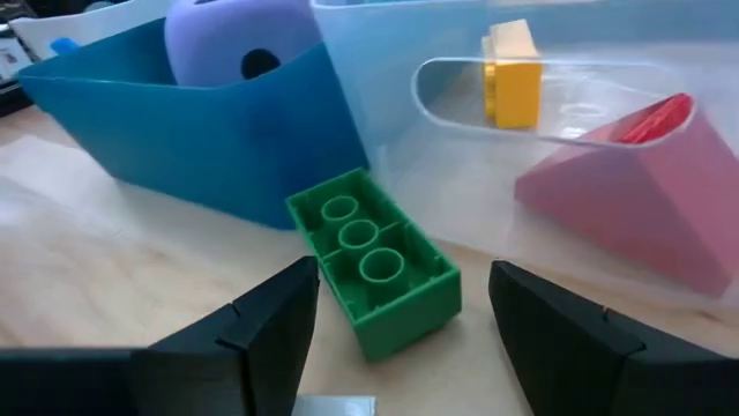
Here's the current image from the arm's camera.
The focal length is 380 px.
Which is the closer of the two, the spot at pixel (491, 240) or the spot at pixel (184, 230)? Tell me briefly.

The spot at pixel (491, 240).

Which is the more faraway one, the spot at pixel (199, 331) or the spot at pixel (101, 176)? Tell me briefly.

The spot at pixel (101, 176), I'd say.

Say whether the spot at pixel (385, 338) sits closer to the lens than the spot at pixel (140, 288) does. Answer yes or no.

yes

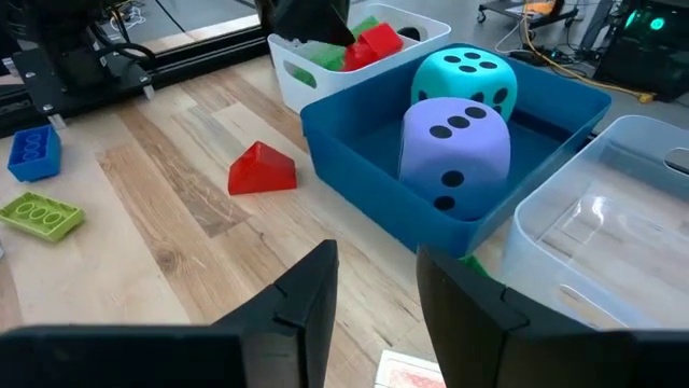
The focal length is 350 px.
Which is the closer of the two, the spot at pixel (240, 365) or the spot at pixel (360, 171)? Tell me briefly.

The spot at pixel (240, 365).

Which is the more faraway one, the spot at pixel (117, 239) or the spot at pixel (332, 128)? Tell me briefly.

The spot at pixel (332, 128), I'd say.

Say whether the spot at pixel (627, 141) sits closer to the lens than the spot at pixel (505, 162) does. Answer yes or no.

no

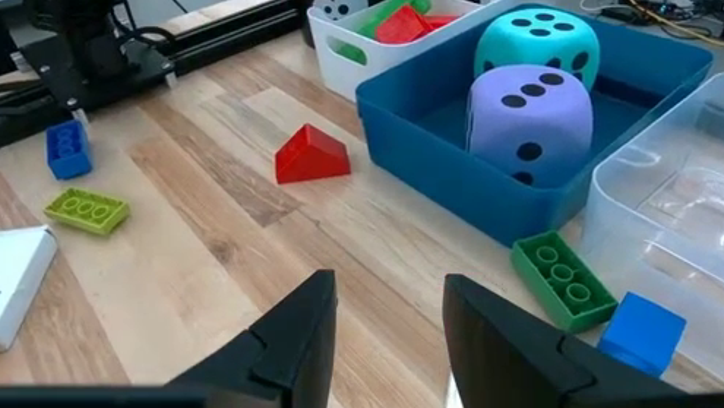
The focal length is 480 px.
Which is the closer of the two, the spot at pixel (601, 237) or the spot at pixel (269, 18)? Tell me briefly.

The spot at pixel (601, 237).

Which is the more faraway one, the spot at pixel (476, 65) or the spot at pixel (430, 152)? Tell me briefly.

The spot at pixel (476, 65), I'd say.

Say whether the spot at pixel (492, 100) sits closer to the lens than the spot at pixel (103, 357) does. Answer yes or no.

no

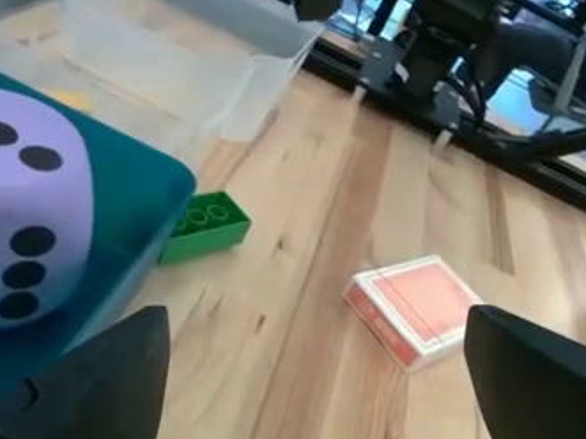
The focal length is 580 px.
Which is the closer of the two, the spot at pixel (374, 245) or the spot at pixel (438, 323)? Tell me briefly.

The spot at pixel (438, 323).

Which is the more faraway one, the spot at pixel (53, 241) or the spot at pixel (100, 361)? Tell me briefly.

The spot at pixel (53, 241), I'd say.

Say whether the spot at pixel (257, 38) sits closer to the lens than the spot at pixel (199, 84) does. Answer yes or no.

no

